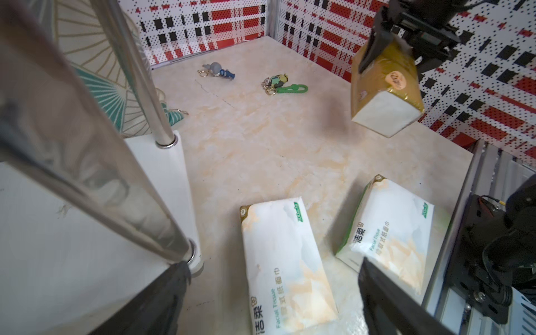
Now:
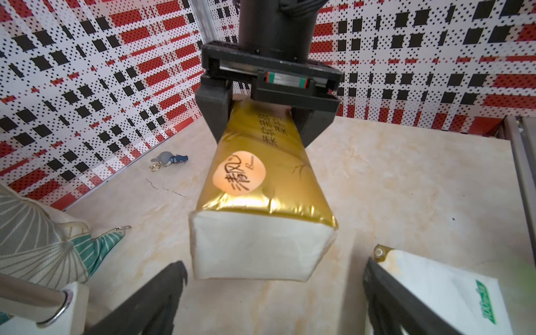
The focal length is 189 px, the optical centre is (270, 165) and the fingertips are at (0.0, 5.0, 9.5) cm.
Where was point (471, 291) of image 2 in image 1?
[420, 204]
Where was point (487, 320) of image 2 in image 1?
[422, 216]
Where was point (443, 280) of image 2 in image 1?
[408, 197]
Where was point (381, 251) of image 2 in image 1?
[380, 177]
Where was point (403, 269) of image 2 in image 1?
[389, 187]
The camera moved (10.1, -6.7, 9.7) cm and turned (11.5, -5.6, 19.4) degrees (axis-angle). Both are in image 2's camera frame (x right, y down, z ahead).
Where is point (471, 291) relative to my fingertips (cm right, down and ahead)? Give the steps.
Match in image 1: (420, 204)
Lens distortion: small
Without the rotation = (420, 204) rotated by (-11.5, 5.6, -19.4) degrees = (471, 186)
Parallax in y = 186 - 291 = -105 px
Pixels from centre = 186 - 165 = 21 px
Depth = (focal length * move down - pixels from centre * move ahead) / parallax = (189 * (-6.7) - 21 * 9.7) / (-105) = (-1266.3 - 203.7) / (-105) = -1470 / (-105) = 14.0 cm
Right of the camera ≈ 14.9 cm
Down from the camera ≈ 8.8 cm
From the fingertips = (right, down, depth) - fingertips = (14.9, 8.8, 14.0) - (0.0, 5.0, 9.5) = (14.9, 3.8, 4.5) cm
Between the fingers? no
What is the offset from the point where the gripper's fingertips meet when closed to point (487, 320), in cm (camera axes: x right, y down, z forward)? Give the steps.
Match in image 1: (422, 216)
Lens distortion: small
Without the rotation = (422, 216) rotated by (-11.5, 5.6, -19.4) degrees = (481, 199)
Parallax in y = 199 - 320 = -121 px
Pixels from centre = 199 - 165 = 34 px
Depth = (focal length * move down - pixels from centre * move ahead) / parallax = (189 * (-6.7) - 34 * 9.7) / (-121) = (-1266.3 - 329.8) / (-121) = -1596.1 / (-121) = 13.2 cm
Right of the camera ≈ 15.2 cm
Down from the camera ≈ 10.3 cm
From the fingertips = (right, down, depth) - fingertips = (15.2, 10.3, 13.2) - (0.0, 5.0, 9.5) = (15.2, 5.3, 3.7) cm
Between the fingers? no
